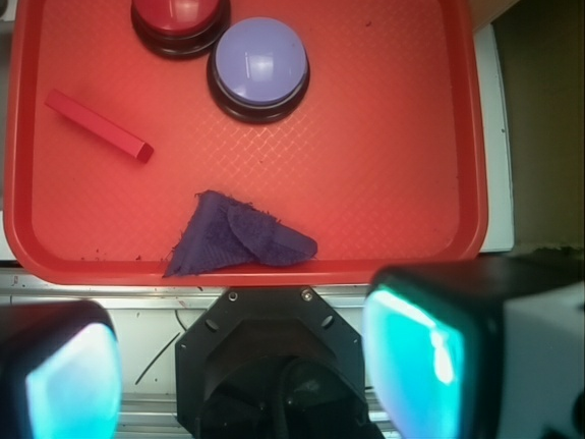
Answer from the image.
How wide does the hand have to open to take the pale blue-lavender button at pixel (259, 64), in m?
approximately 0.075 m

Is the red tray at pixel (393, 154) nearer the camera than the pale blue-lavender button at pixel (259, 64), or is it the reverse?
the pale blue-lavender button

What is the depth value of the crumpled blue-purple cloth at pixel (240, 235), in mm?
approximately 262 mm

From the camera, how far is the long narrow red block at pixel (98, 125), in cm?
approximately 25.9 cm

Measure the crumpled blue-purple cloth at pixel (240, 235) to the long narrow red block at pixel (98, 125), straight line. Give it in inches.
approximately 5.5 in

